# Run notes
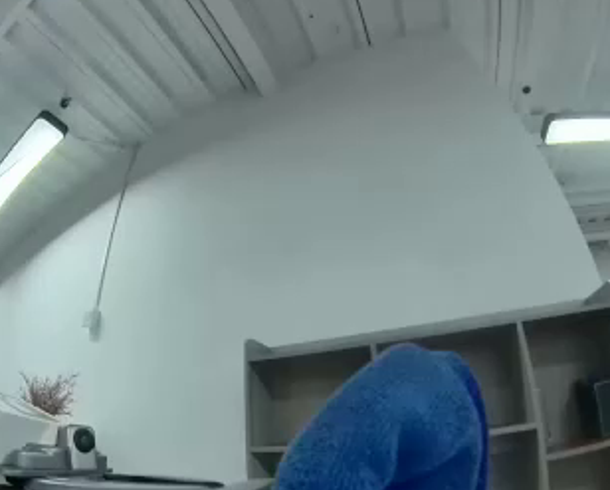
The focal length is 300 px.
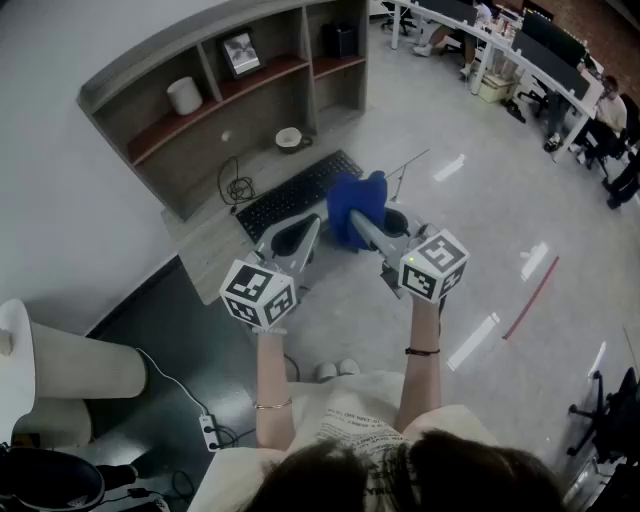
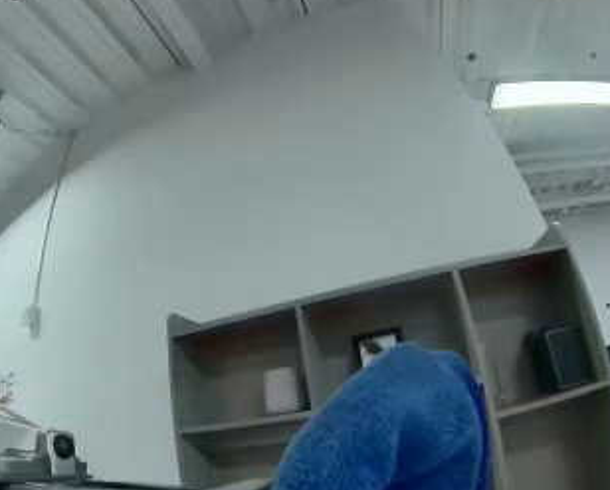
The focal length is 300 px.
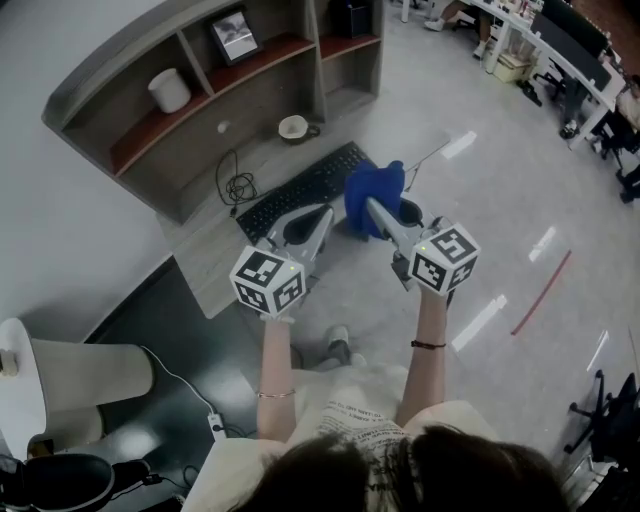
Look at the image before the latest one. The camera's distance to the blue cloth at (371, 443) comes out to 3 inches.
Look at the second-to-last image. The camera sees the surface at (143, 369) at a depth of 32 inches.
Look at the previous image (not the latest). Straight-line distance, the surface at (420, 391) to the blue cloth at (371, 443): 1 inch.
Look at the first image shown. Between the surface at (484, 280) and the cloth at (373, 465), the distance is 32 inches.
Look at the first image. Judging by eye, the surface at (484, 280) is 29 inches from the camera.
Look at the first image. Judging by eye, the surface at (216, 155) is 60 inches from the camera.
